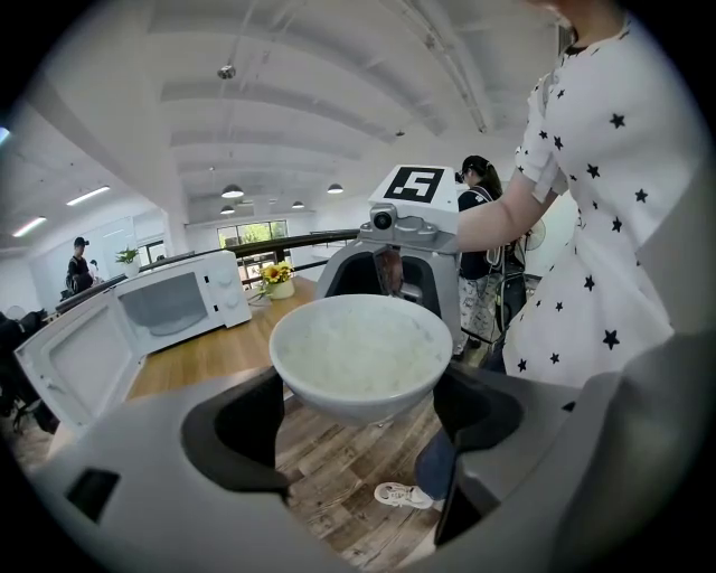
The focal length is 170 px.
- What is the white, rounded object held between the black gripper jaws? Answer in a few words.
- A white bowl
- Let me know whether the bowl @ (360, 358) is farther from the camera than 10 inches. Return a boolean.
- false
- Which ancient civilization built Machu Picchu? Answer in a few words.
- The Inca
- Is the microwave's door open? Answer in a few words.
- Yes, it's open.
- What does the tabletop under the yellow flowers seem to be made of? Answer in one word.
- Wood
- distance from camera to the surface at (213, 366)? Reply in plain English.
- The z-distance from the camera to the surface at (213, 366) is 13.6 inches.
